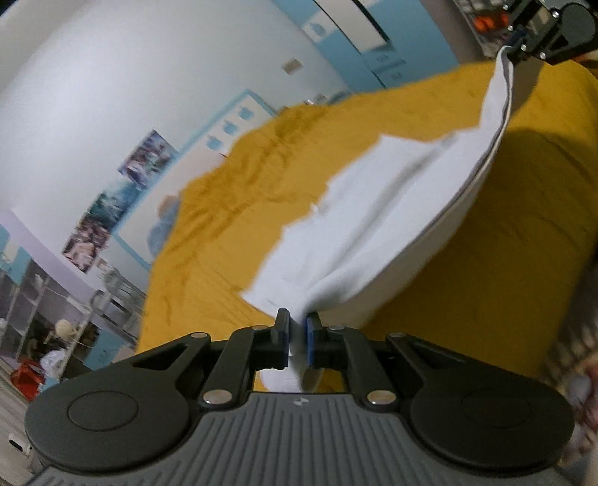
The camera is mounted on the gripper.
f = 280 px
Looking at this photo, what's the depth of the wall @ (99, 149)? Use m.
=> 1.732
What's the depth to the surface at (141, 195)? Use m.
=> 1.969
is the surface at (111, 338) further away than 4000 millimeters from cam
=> no
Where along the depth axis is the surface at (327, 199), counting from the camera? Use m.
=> 0.652
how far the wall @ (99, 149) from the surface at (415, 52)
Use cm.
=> 255.6
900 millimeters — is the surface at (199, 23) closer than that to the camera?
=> no
